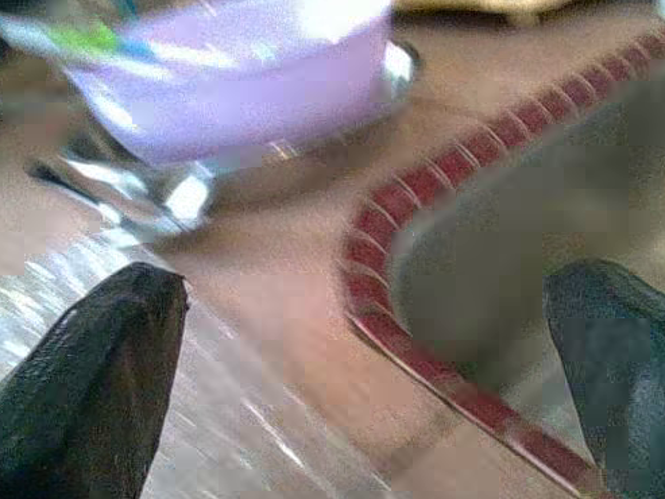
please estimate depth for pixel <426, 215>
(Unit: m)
0.228 metres
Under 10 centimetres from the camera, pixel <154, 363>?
yes
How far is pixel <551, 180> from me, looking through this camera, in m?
0.281 metres
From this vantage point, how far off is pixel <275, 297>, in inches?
7.1 inches
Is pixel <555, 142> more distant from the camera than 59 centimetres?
no
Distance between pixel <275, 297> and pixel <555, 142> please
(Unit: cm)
17.8 centimetres
